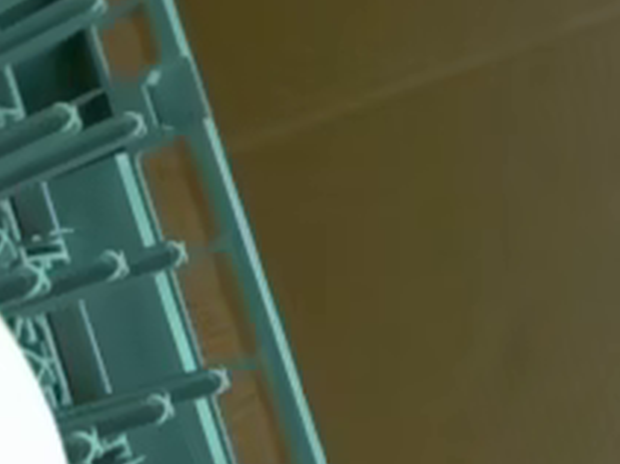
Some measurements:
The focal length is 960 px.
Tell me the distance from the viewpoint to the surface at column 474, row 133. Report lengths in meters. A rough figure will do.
Approx. 0.60 m
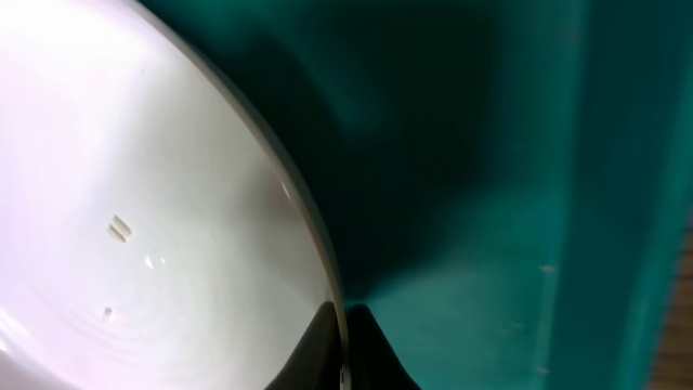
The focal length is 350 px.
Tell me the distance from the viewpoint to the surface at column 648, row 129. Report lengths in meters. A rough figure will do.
Approx. 0.07 m
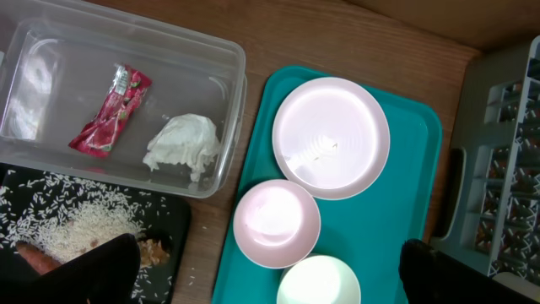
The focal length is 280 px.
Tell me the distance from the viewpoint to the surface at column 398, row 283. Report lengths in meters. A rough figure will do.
Approx. 0.44 m
